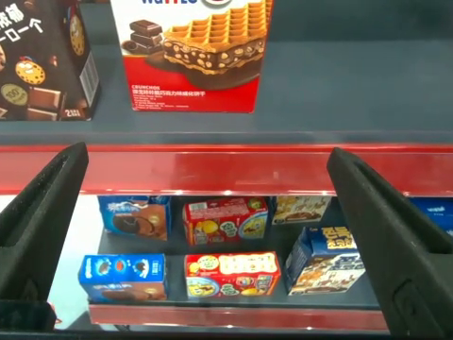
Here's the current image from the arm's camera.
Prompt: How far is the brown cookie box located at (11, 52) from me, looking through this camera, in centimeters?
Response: around 19.0 cm

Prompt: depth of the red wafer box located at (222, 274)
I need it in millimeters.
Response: around 457 mm

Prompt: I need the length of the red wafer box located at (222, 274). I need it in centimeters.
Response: around 14.0 cm

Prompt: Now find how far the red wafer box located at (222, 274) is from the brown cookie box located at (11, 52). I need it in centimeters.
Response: around 38.6 cm

